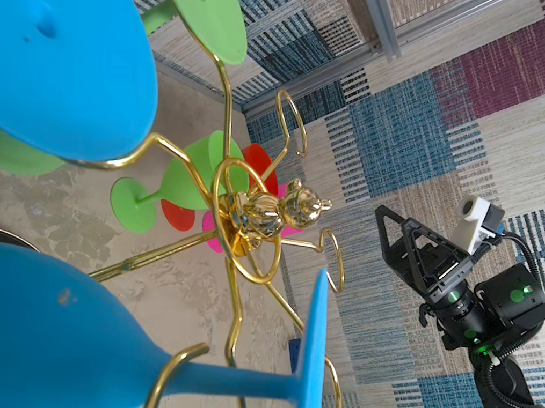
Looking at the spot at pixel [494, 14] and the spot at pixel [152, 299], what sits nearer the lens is the spot at pixel [152, 299].
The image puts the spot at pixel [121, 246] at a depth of 19.3 in.
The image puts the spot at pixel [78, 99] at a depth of 4.3 in.
